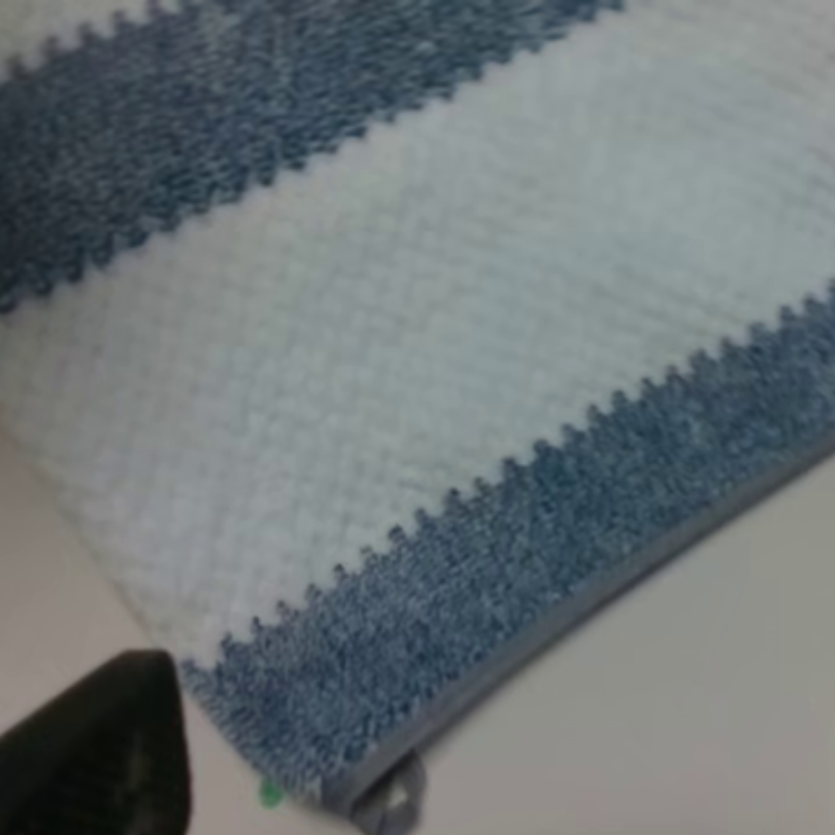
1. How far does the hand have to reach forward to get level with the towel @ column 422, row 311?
170 millimeters
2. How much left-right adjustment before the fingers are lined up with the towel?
left by 37 millimeters
